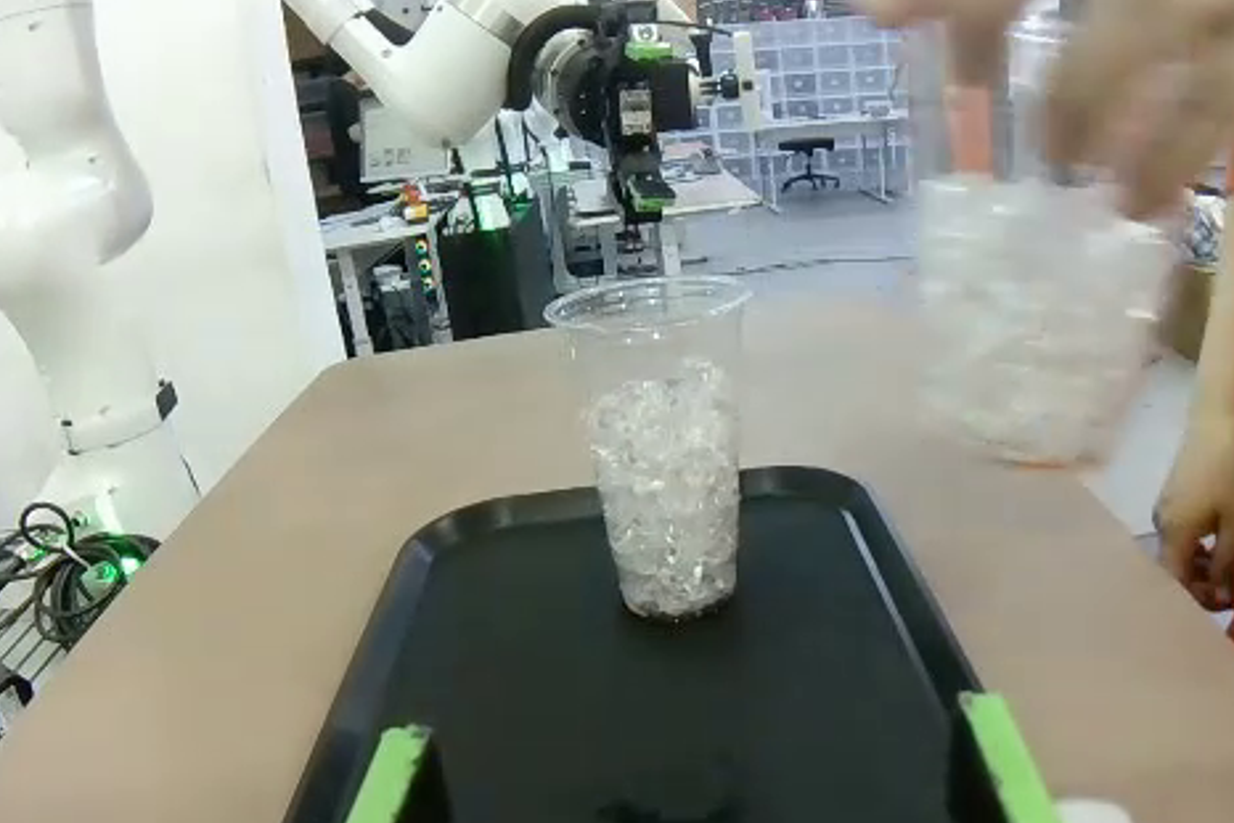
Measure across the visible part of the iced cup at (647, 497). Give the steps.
True size ≈ 15.2 cm
Edges: (647, 279), (647, 617)
Apparent size = 617 − 279 = 338 px
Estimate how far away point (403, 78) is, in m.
0.739
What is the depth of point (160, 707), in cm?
41.4
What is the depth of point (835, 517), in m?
0.490
